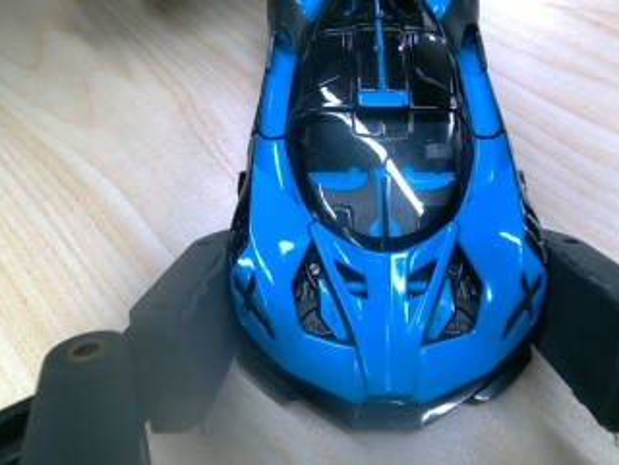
What's the spatial distance between point 393,225 and point 256,417? Answer in inches. Roughly is fine. Answer: around 2 in
From where this photo was taken, how far away is point 393,225? Answer in inches. Roughly is fine. Answer: around 3 in
Point 480,440 — depth? Answer in inches. Roughly is fine. Answer: around 3 in
Can you see whether point 587,262 or point 256,417 is farther from the camera? Answer: point 256,417
Given point 370,68 and point 556,132, return the one closer to the camera. Answer: point 370,68
Quick check: how far is point 587,262 from point 556,132? Answer in inches. Roughly is fine. Answer: around 3 in
Length of the straight line joining point 370,68 and point 480,440? Answer in inches. Roughly is fine. Answer: around 3 in
